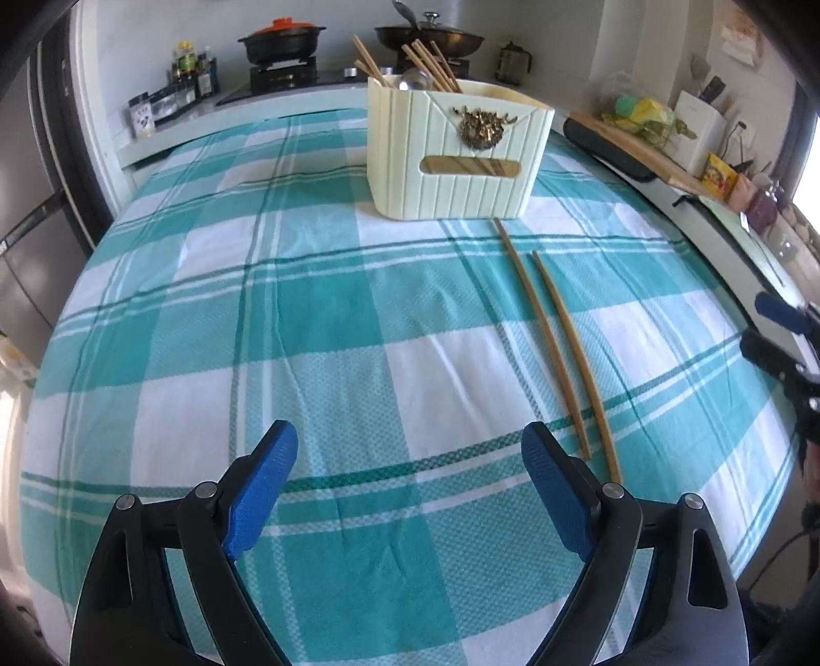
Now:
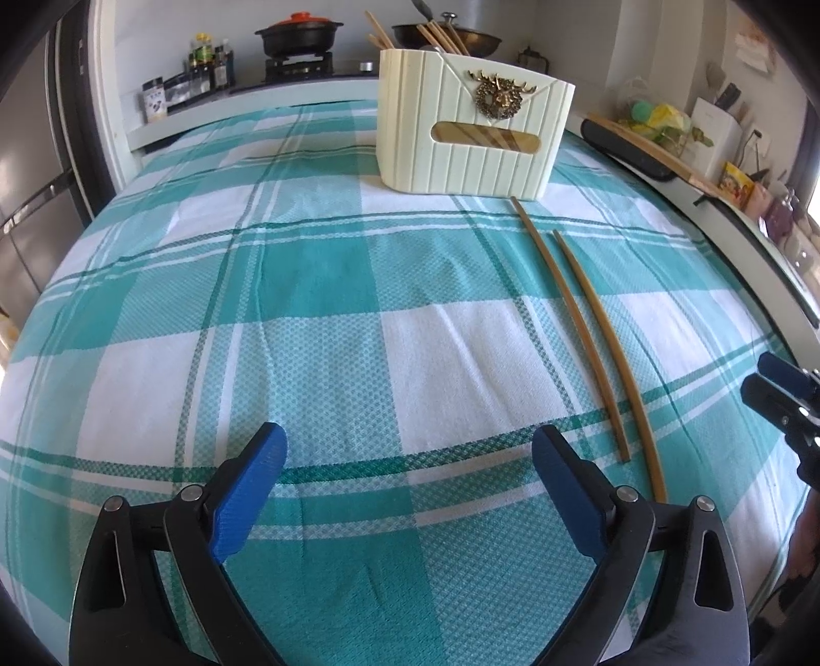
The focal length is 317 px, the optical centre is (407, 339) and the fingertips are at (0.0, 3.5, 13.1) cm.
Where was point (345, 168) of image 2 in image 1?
[340, 194]
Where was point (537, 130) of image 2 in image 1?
[518, 156]
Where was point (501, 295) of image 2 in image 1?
[484, 322]
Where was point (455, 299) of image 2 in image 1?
[446, 329]
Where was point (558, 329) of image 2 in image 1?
[533, 349]
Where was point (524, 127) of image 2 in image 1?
[505, 155]
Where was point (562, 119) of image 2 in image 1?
[542, 143]
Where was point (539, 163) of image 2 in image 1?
[520, 185]
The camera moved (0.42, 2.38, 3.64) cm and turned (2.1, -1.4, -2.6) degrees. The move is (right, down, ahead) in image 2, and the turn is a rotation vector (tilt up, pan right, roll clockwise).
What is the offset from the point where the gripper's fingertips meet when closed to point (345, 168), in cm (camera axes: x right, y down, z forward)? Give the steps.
Same point in image 1: (340, 194)
Lens distortion: too large to triangulate
Estimated depth ≈ 27.7 cm
Right of the camera ≈ -6.2 cm
Down from the camera ≈ -16.9 cm
From the fingertips = (right, down, depth) - fingertips = (-6.2, -16.9, 27.7) - (0.0, 3.5, 13.1) = (-6.2, -20.4, 14.6) cm
If I closed now, would that point be between the fingertips? no
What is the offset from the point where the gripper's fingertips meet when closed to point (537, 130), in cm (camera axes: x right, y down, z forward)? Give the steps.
Same point in image 1: (518, 156)
Lens distortion: too large to triangulate
Estimated depth ≈ 20.7 cm
Right of the camera ≈ 10.9 cm
Down from the camera ≈ -17.5 cm
From the fingertips = (right, down, depth) - fingertips = (10.9, -17.5, 20.7) - (0.0, 3.5, 13.1) = (10.9, -21.0, 7.6) cm
If I closed now, would that point be between the fingertips? no
